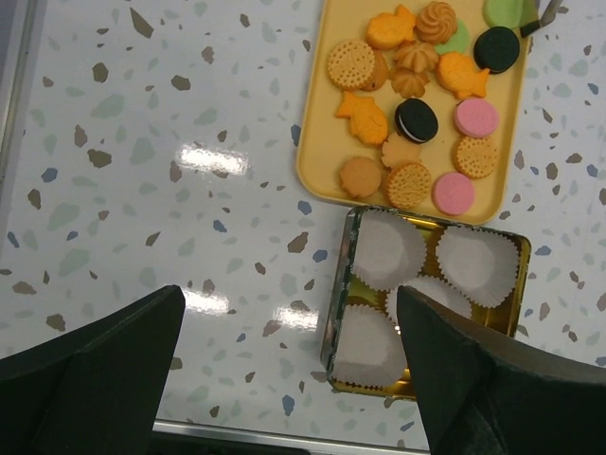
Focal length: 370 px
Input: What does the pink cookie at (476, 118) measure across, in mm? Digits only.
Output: 47
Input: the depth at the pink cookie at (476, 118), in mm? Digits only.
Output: 376
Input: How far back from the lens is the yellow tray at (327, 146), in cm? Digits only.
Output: 37.2
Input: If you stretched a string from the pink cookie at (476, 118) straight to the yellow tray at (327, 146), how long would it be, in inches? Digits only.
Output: 6.2
